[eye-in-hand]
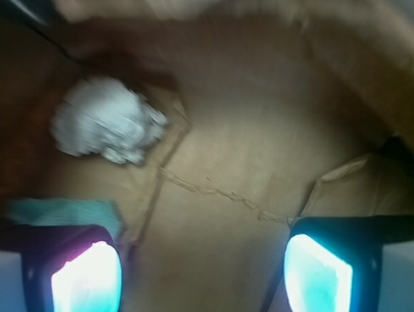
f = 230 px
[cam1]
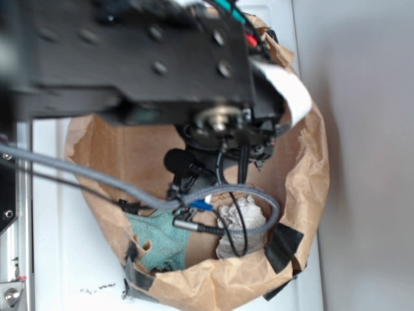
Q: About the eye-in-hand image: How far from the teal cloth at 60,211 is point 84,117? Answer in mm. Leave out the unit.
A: 76
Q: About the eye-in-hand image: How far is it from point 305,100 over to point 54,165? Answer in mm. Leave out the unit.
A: 184
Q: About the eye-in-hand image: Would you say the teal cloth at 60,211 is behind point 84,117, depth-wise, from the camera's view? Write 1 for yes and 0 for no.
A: 1
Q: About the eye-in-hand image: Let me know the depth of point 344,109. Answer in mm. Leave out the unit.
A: 160
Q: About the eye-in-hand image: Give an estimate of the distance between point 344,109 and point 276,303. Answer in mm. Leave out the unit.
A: 143
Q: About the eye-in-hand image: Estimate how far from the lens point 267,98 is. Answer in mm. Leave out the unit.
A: 165
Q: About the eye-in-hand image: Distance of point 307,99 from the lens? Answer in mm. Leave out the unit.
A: 162
